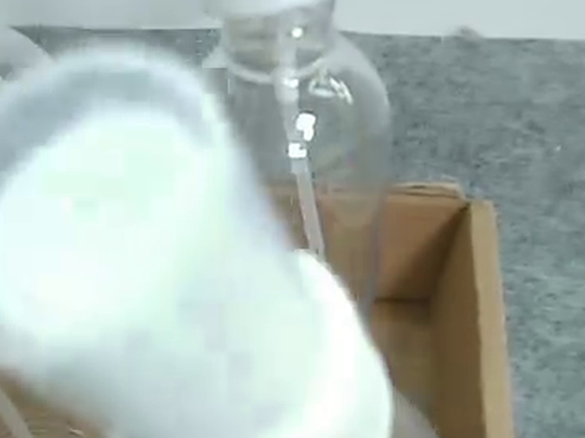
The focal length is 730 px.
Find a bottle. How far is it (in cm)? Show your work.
Pixel: (307, 101)
Opposite edges: (243, 136), (384, 90)
Apparent size = √((384 - 243)² + (136 - 90)²) = 148 px
Actual size ≈ 2.7 cm
Depth = focal length · actual size / apparent size = 730 · 2.7 / 148 = 13.3 cm
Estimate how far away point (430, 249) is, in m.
0.194
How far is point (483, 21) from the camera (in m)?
0.285
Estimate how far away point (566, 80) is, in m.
0.269
